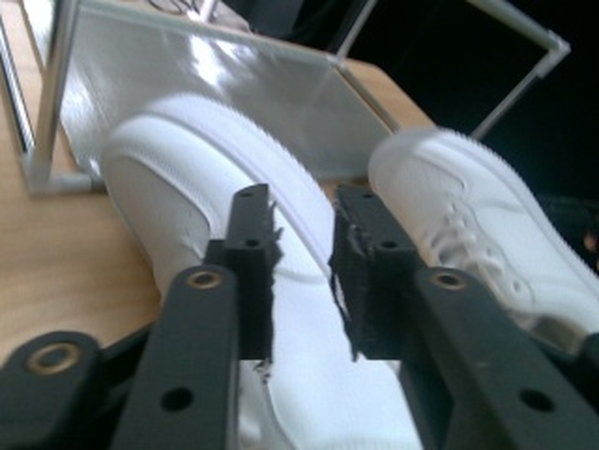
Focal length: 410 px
Measured from the camera, the farther of the spot at (184, 310) and the spot at (409, 162) is the spot at (409, 162).
Looking at the spot at (319, 175) and the spot at (57, 57), the camera sits closer to the spot at (57, 57).
In this image, the depth of the spot at (504, 257) is roughly 32.0 centimetres.
When the spot at (55, 224) and the spot at (422, 49) are compared by camera distance, the farther is the spot at (422, 49).
Straight-line distance, the spot at (184, 310) to the spot at (409, 162): 33.8 centimetres.
